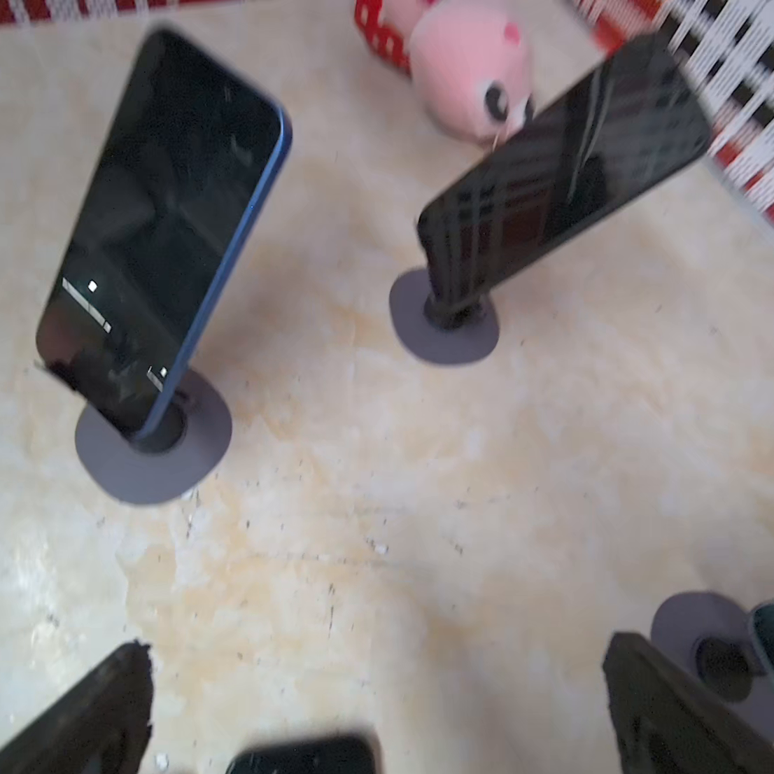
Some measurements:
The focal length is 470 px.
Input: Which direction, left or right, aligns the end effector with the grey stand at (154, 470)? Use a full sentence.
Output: Relative to my fingers, the grey stand at (154, 470) is on my left.
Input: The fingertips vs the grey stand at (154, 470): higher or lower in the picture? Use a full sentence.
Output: The fingertips are lower in the picture.
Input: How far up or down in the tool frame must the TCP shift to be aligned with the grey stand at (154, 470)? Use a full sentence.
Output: The up/down move of the end effector in its own frame that lines it up with the grey stand at (154, 470) is 66 millimetres down.
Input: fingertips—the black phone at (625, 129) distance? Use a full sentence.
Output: The separation between the fingertips and the black phone at (625, 129) measures 248 millimetres.
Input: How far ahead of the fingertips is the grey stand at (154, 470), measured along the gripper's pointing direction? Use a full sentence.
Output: The approach-axis offset between the TCP and the grey stand at (154, 470) is 170 millimetres.
